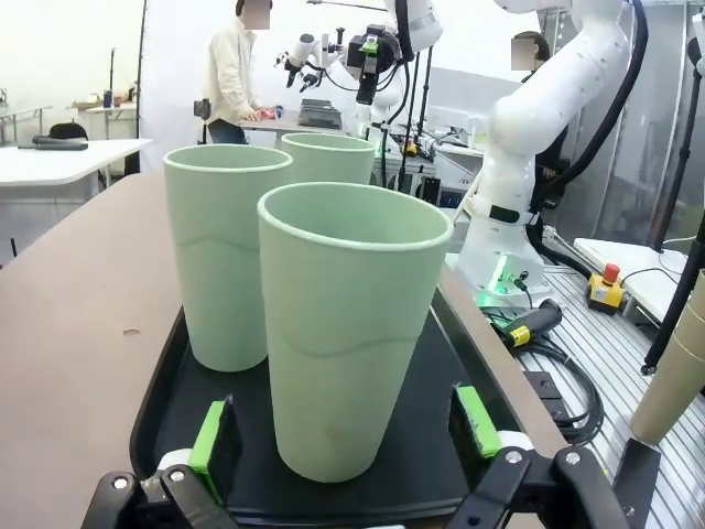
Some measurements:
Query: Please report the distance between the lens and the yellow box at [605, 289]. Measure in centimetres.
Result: Around 75.6 centimetres.
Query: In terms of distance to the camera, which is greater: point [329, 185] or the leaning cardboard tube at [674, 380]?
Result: The leaning cardboard tube at [674, 380].
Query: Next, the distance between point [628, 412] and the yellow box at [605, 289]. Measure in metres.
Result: Around 0.352 metres.
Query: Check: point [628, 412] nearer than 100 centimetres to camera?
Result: Yes.
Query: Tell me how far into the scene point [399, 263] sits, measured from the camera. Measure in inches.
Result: Around 5.7 inches.
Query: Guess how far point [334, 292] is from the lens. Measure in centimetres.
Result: Around 14.7 centimetres.
